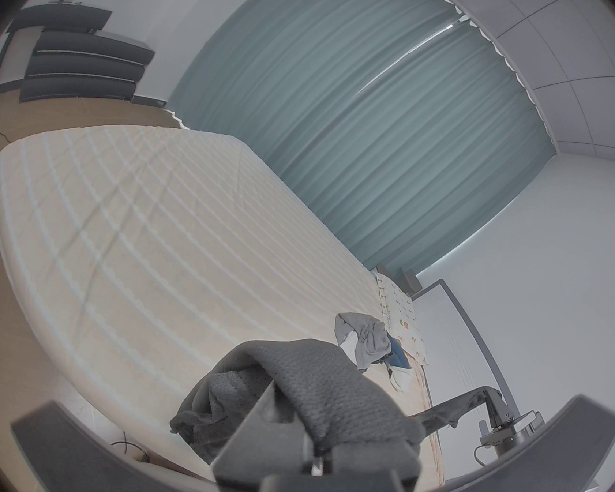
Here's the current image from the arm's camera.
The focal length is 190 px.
<question>Order the spot at pixel (256, 143) and the spot at pixel (230, 200) by distance to the camera: which is closest?</question>
<answer>Out of the spot at pixel (256, 143) and the spot at pixel (230, 200), closest to the camera is the spot at pixel (230, 200).</answer>
<question>Find the distance between the spot at pixel (331, 131) and the camera.</question>
<answer>Seen from the camera, the spot at pixel (331, 131) lies at a depth of 144.8 cm.</answer>
<question>If you measured straight from the spot at pixel (316, 246) to the spot at pixel (256, 143) with a ruler, what would you get?</question>
<answer>Going straight from the spot at pixel (316, 246) to the spot at pixel (256, 143) covers 121.2 cm.</answer>
<question>How far is the spot at pixel (193, 92) from me, looking through this camera?</question>
<answer>The spot at pixel (193, 92) appears at a camera distance of 148.3 cm.</answer>
<question>What distance separates the spot at pixel (316, 246) from the camera?</question>
<answer>The spot at pixel (316, 246) sits 106.4 cm from the camera.</answer>
<question>How much distance separates the camera from the spot at pixel (164, 221)?</question>
<answer>The depth of the spot at pixel (164, 221) is 43.7 cm.</answer>
<question>distance from camera to the spot at pixel (181, 171)?</question>
<answer>Seen from the camera, the spot at pixel (181, 171) lies at a depth of 60.2 cm.</answer>
<question>The spot at pixel (193, 92) is how far from the spot at pixel (181, 171)?</question>
<answer>From the spot at pixel (181, 171) to the spot at pixel (193, 92) it is 175.7 cm.</answer>
